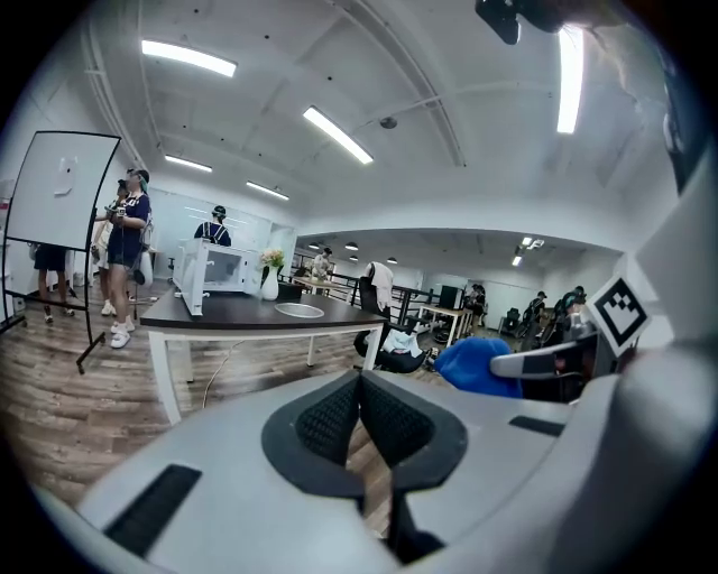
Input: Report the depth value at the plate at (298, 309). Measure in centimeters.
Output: It's roughly 87.2 cm from the lens.
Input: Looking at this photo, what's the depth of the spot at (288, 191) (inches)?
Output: The spot at (288, 191) sits about 203.8 in away.
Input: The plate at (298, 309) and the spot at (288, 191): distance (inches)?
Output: Approximately 231.7 in.
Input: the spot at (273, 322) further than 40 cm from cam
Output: yes
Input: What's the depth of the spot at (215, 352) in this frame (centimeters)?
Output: Depth: 134.7 cm.
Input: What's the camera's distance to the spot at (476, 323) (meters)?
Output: Close to 4.248 m.
